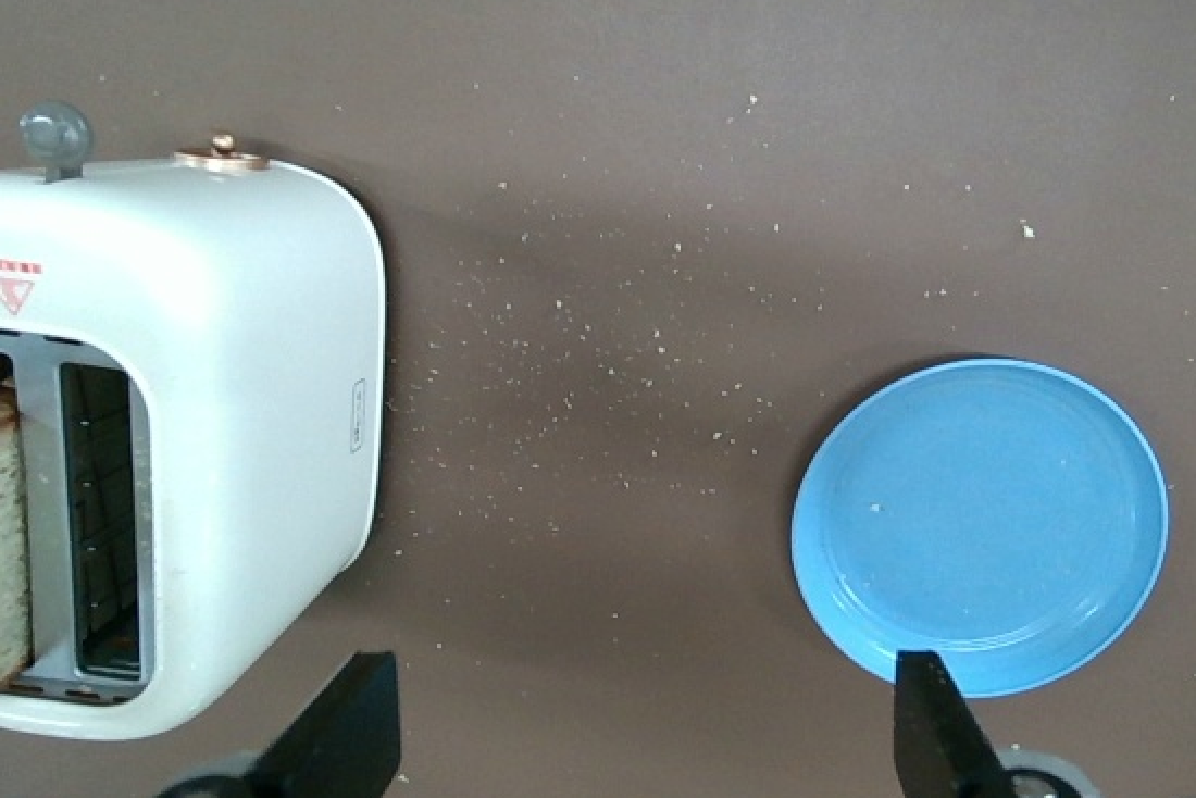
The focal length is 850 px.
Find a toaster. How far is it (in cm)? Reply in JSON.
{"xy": [185, 440], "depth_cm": 29.7}
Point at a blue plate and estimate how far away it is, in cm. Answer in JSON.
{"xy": [979, 525], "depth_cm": 46.3}
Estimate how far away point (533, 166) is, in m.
0.43
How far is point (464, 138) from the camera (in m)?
0.42
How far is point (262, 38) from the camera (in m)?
0.42
